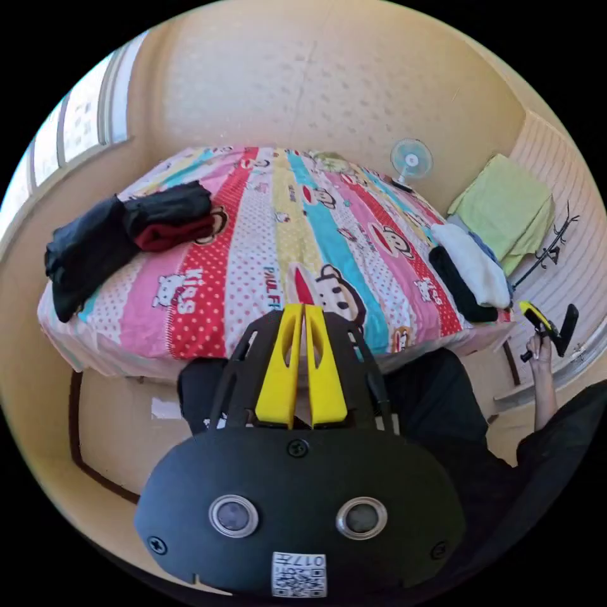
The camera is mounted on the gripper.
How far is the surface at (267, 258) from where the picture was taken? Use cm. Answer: 39.0
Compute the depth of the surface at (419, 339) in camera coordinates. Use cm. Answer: 38.8
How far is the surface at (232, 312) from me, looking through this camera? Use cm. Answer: 30.1
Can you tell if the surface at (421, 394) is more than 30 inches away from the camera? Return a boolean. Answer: false
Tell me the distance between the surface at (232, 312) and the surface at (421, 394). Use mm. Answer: 512
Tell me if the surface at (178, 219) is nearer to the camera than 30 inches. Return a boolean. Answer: true
